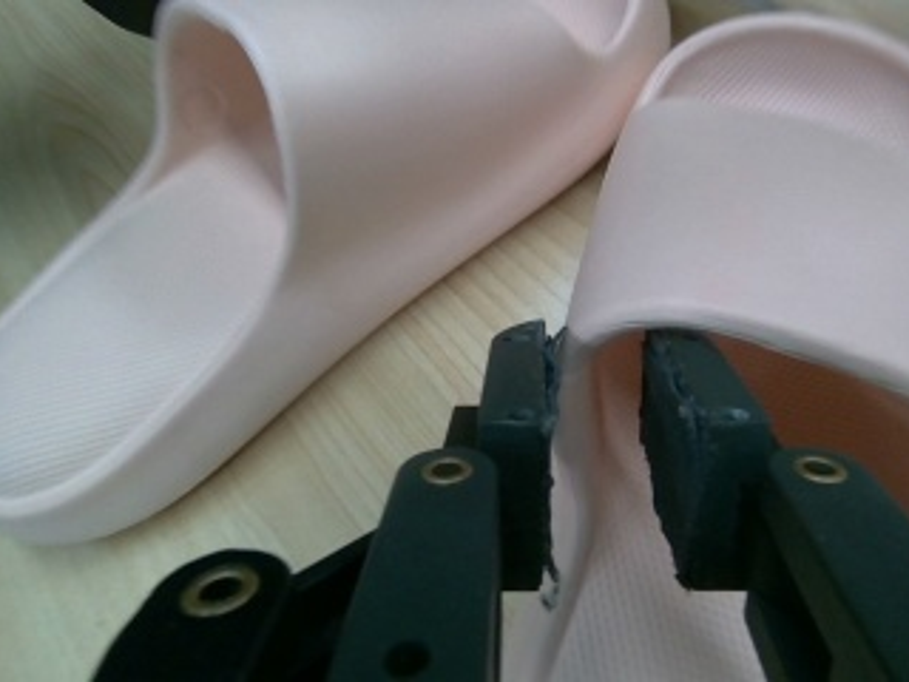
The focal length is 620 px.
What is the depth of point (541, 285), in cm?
19.3
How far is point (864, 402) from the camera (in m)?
0.138
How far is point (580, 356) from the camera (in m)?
0.102
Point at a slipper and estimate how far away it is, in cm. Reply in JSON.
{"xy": [379, 126], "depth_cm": 14.8}
